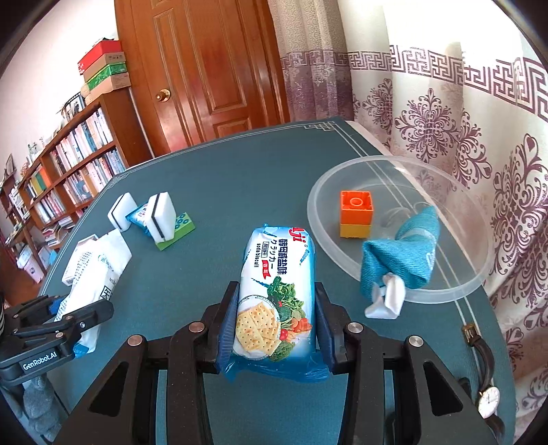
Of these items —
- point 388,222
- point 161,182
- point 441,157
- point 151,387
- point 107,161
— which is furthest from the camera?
point 107,161

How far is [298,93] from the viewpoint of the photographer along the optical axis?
0.521 metres

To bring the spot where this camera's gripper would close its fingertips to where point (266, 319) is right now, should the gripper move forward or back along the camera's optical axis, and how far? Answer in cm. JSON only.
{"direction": "back", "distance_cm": 3.2}

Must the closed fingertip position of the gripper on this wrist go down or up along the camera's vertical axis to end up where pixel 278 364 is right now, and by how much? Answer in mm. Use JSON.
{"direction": "down", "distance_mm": 29}

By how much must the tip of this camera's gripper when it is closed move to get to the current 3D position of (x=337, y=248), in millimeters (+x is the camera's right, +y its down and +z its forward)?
(50, -23, 39)

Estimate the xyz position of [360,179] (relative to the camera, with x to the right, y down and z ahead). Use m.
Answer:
(0.120, -0.073, 0.272)

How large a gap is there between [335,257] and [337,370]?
0.360ft

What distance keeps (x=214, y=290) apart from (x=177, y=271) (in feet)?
0.199

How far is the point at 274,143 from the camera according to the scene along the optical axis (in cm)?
43.7

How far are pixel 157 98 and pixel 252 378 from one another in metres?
1.187

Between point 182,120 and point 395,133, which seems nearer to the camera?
point 395,133

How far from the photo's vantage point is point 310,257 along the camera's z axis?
0.119 meters

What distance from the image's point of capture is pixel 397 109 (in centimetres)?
26.8

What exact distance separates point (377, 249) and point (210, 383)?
0.163 meters

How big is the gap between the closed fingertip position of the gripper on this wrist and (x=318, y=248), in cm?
10.1

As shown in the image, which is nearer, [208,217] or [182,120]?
[208,217]

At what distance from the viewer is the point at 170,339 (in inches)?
2.92

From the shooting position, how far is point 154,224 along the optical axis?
0.225 metres

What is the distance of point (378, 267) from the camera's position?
4.55 inches

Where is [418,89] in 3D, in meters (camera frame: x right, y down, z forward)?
(0.226, -0.225, 0.216)

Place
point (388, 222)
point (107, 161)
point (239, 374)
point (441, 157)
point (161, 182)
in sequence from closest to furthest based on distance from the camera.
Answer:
point (239, 374)
point (388, 222)
point (441, 157)
point (161, 182)
point (107, 161)

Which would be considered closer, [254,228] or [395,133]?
[254,228]

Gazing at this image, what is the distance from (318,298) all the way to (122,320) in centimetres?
23.2

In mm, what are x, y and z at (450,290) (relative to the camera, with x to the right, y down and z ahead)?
(134, 45, 115)

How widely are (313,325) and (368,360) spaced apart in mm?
41

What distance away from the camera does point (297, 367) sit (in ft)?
0.294

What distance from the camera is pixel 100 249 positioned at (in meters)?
0.150
